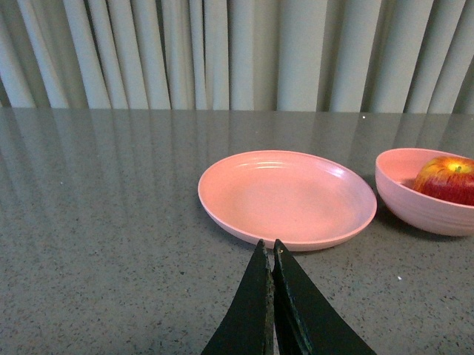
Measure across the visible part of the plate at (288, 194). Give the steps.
Actual span ≈ 18.5 cm
Edges: (198, 188), (375, 212)
Apparent span = sqrt((375 - 198)^2 + (212 - 188)^2) = 179 px
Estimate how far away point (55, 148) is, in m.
0.495
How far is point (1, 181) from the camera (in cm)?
39.2
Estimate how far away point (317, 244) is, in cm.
25.2
